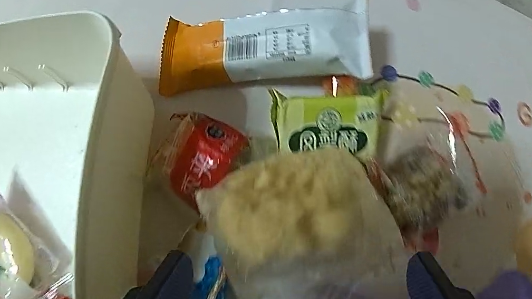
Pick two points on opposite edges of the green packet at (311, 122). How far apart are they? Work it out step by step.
Real size ≈ 6.0 cm
Endpoints: (271, 123), (378, 122)
Size in the image = √((378 − 271)² + (123 − 122)²) = 107 px
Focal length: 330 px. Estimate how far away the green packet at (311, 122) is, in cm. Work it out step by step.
Depth = focal length × real size ÷ size in the image = 330 × 6.0 ÷ 107 = 18.5 cm
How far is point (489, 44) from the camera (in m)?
0.223
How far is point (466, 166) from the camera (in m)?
0.209
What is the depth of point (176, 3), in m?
0.198
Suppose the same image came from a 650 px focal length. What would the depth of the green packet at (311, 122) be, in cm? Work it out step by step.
Depth = focal length × real size ÷ size in the image = 650 × 6.0 ÷ 107 = 36.4 cm
